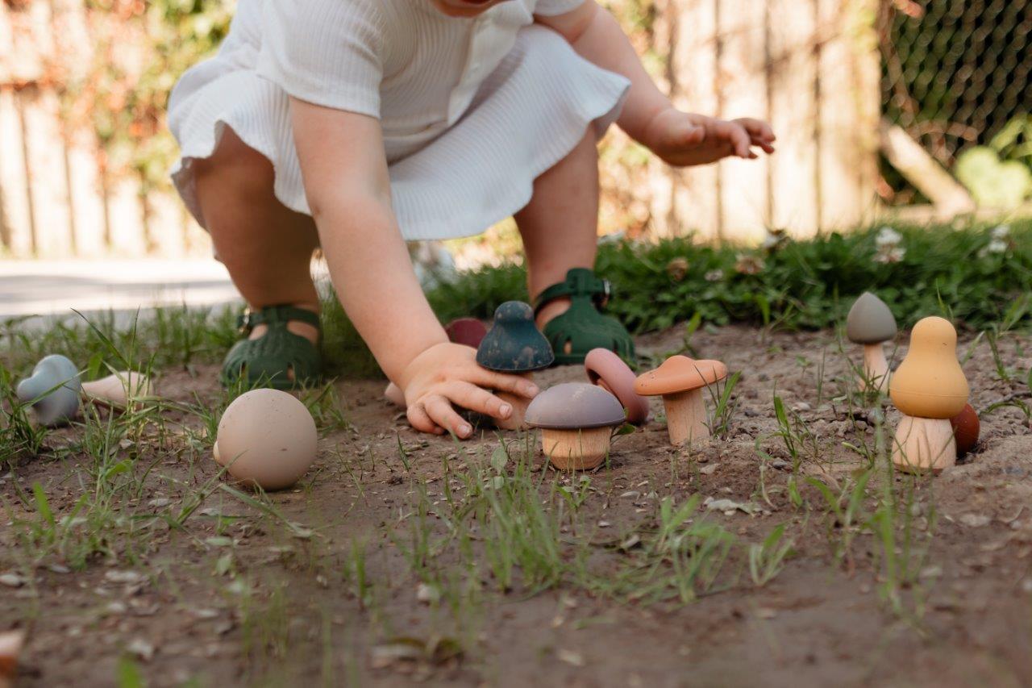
Query: Tell me how wide the gray toy mushroom at (872, 338) is. [cm] Number only.
Result: 2.3
Query: Order the green sandal at (583, 319) and the gray toy mushroom at (872, 338) by distance to the camera: which is closest?
Result: gray toy mushroom
Query: How long does the gray toy mushroom at (872, 338) measure from end to end (cm)? Number only.
Result: 4.9
Query: Before I go further, how long is the terracotta toy mushroom at (928, 398) (cm)? Number only.
Result: 6.6
